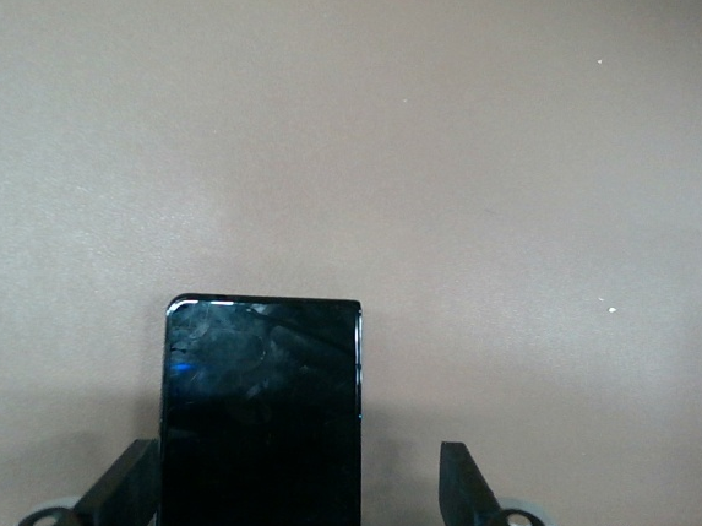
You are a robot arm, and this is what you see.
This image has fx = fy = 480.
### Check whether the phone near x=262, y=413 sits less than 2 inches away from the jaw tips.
Yes.

